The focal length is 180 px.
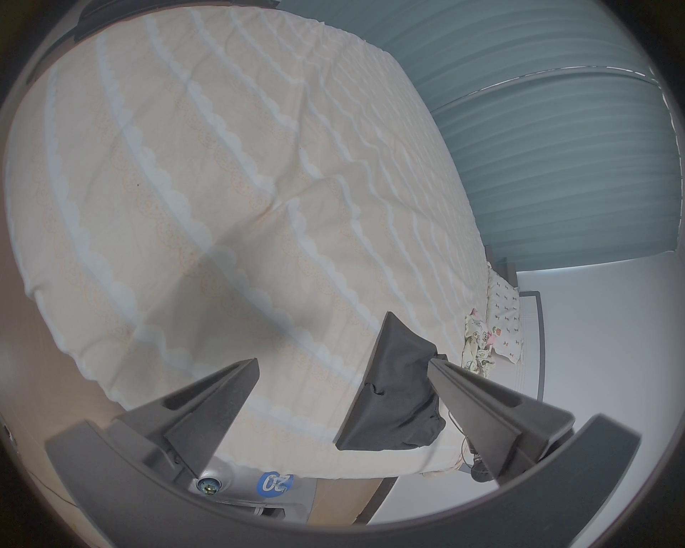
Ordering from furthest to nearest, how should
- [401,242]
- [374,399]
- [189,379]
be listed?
[401,242] → [374,399] → [189,379]

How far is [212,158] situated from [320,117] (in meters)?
0.173

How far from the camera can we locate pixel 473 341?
0.590 metres

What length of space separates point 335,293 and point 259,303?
0.290 ft

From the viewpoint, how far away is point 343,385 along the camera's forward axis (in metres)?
0.206

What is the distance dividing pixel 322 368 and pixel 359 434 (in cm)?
11.1

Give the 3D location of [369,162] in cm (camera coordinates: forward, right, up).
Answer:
(27.9, 4.6, 18.7)

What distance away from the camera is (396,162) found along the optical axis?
0.352 meters

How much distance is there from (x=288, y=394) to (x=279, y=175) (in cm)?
22.1

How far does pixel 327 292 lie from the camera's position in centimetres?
20.6

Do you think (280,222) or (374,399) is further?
(374,399)

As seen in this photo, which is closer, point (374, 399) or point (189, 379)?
point (189, 379)

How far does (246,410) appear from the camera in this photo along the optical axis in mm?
130

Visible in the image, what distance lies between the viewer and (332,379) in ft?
0.643

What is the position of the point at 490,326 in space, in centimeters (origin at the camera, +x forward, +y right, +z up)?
(98.4, 97.3, -34.2)

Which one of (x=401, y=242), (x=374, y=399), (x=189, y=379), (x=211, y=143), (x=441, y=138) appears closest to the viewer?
(x=189, y=379)

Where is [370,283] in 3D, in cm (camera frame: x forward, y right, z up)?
(25.6, 4.1, -1.3)

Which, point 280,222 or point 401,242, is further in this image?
point 401,242

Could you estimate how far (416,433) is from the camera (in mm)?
290

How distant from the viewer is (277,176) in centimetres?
17.0

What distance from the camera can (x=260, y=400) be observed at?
0.458 ft

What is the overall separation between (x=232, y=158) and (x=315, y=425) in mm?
289

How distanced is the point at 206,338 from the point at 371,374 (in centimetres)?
20.0
